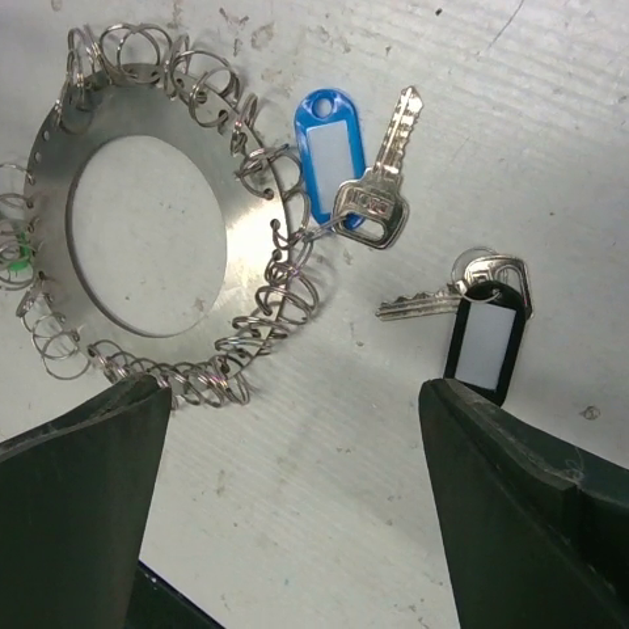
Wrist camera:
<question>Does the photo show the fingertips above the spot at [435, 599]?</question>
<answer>yes</answer>
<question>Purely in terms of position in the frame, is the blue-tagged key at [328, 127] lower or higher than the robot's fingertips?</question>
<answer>higher</answer>
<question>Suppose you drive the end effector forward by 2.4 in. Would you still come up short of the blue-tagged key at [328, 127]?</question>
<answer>yes</answer>
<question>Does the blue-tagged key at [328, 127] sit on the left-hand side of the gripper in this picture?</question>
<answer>no</answer>
